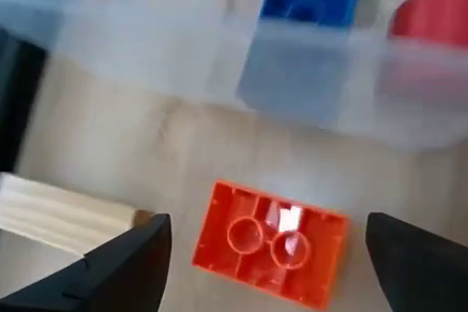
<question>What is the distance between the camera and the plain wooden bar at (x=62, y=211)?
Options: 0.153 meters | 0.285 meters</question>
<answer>0.153 meters</answer>
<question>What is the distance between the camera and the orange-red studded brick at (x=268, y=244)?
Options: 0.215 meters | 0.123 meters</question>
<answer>0.123 meters</answer>
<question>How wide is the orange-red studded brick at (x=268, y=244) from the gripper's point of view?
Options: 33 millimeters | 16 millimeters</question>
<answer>33 millimeters</answer>
